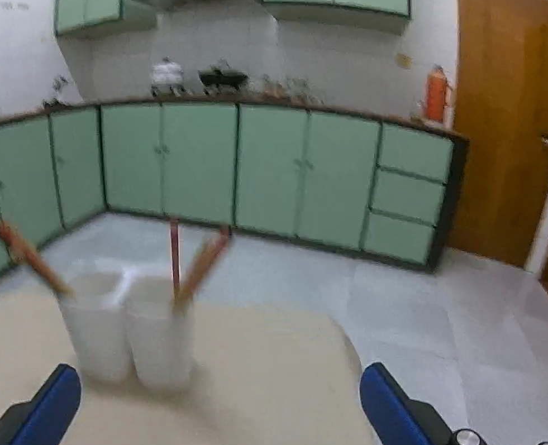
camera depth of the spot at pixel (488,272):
196cm
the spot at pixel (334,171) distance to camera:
175cm
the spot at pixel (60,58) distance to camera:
205cm
